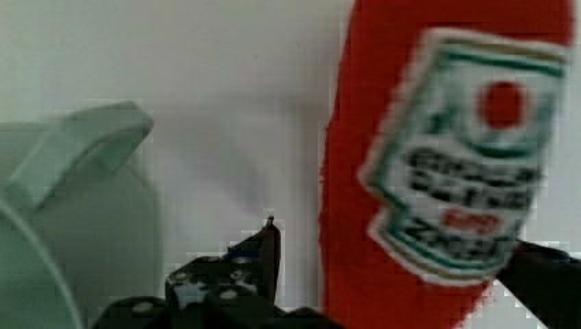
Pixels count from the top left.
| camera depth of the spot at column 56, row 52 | 18.6 cm. |
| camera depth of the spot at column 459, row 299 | 14.5 cm. |
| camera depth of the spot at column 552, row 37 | 11.6 cm. |
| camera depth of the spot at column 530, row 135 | 12.2 cm. |
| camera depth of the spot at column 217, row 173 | 19.6 cm. |
